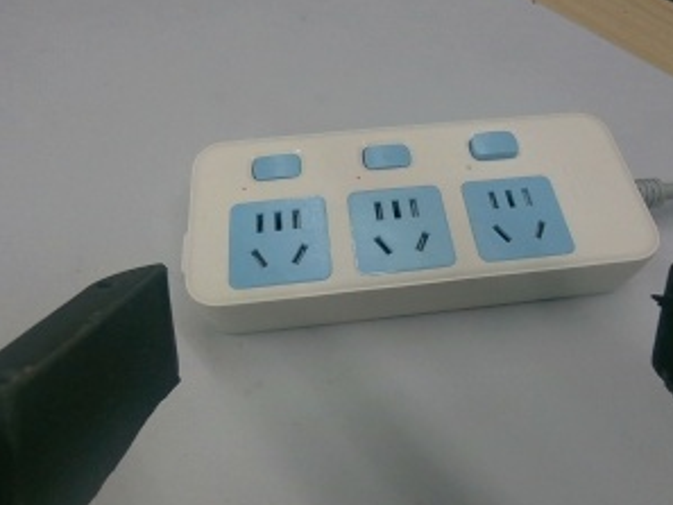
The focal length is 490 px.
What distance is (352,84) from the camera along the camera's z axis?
251 mm

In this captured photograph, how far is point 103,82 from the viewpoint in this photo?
258 mm

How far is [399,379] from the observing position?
175 mm

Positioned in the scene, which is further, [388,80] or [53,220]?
[388,80]

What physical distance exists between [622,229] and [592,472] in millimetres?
83

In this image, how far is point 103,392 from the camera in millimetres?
73

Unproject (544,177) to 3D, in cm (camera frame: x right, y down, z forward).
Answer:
(7.8, -2.8, 18.0)

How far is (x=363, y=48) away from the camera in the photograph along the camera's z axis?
10.43 inches

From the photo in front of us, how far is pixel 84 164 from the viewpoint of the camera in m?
0.231

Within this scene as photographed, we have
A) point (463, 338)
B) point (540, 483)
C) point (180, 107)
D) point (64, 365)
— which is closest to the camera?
point (64, 365)

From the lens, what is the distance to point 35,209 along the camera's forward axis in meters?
0.219

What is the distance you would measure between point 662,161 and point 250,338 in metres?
0.201

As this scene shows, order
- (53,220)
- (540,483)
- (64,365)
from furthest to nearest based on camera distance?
(53,220), (540,483), (64,365)

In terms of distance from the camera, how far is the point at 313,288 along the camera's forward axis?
16.2 cm

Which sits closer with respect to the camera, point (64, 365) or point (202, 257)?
point (64, 365)

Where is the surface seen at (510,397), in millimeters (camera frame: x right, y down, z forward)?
(61, 51, 169)

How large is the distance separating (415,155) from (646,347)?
4.44 inches

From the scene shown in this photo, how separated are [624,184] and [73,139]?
0.241 meters

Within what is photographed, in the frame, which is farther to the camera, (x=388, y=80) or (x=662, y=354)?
(x=388, y=80)

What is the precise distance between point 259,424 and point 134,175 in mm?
127

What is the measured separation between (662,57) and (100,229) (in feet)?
1.063

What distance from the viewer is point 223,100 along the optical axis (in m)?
0.248

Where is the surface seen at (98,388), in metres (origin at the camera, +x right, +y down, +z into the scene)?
(-0.033, 0.019, 0.072)
